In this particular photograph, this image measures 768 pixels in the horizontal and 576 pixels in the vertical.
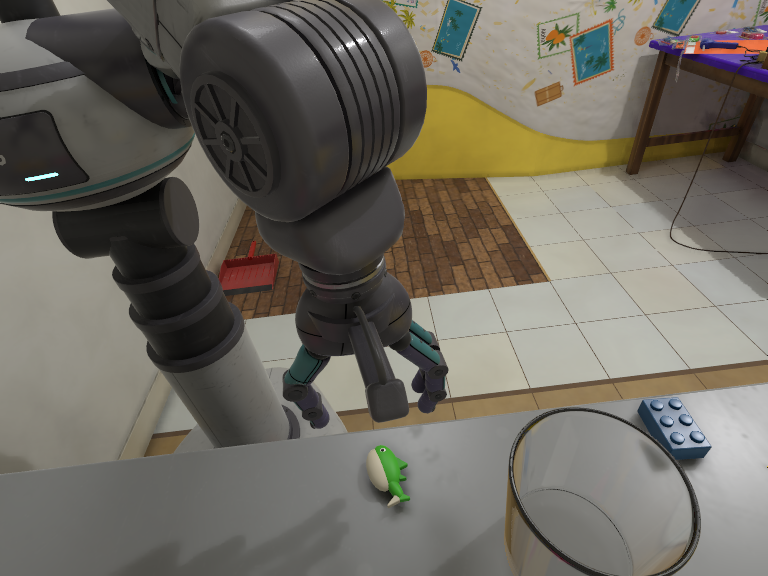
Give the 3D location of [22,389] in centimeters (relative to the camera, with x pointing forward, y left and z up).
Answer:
(84.3, 74.7, -21.0)

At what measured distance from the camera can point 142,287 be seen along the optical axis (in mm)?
544

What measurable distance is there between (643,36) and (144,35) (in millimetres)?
2392

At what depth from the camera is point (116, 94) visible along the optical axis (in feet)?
1.251

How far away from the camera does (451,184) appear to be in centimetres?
230.9

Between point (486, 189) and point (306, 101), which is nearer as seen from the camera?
point (306, 101)

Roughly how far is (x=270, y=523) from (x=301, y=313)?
17.8 centimetres

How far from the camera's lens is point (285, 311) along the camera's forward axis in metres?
1.615

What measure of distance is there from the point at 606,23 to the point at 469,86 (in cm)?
63.1

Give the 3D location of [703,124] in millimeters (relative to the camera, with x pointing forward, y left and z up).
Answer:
(2147, -1681, 860)

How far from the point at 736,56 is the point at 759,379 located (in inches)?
46.38

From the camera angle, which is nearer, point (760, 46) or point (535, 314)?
point (535, 314)

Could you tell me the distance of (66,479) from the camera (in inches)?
12.62

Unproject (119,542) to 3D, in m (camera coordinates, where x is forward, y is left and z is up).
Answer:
(0.280, 0.181, -0.174)

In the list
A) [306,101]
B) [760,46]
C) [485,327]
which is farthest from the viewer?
[760,46]

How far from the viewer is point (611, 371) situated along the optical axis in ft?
4.064

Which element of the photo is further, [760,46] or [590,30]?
[590,30]

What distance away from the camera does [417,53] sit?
13.3cm

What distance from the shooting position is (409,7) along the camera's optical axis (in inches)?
73.35

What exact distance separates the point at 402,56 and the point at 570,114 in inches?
90.61

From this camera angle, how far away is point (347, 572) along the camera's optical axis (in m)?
0.252

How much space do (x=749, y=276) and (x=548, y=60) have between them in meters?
1.241

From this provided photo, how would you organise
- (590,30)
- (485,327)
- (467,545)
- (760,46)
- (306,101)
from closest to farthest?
1. (306,101)
2. (467,545)
3. (485,327)
4. (760,46)
5. (590,30)
